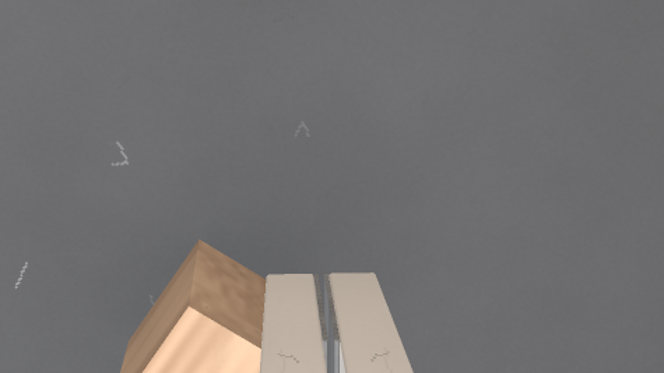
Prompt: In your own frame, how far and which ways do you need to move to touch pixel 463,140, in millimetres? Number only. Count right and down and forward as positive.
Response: +30, -23, +26

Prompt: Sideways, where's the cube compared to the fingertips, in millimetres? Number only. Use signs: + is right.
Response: -22

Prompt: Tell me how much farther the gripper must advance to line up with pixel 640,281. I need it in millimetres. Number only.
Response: 26

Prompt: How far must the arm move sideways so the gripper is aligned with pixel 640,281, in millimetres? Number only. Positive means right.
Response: +69

